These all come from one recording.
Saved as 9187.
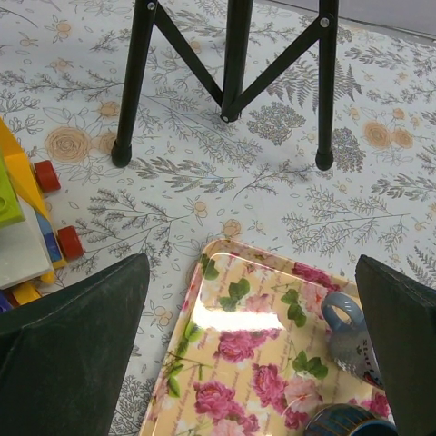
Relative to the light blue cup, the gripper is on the left.
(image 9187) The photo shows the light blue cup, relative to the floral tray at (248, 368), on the right.
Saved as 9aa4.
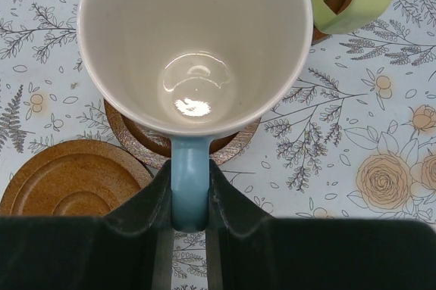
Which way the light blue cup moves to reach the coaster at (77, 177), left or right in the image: left.
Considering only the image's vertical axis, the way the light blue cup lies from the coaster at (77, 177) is up.
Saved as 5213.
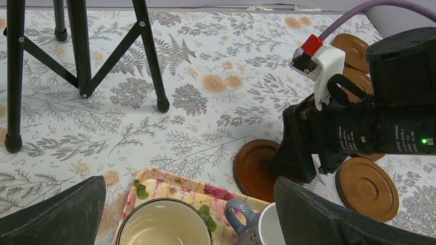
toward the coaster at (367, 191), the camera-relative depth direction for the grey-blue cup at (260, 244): farther
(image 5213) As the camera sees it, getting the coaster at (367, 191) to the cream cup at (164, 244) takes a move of 31.5 cm to the left, 4.5 cm down and 12.2 cm back.
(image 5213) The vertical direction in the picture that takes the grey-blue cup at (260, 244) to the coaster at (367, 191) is up.
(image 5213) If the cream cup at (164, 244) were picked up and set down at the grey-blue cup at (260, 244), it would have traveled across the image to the right.
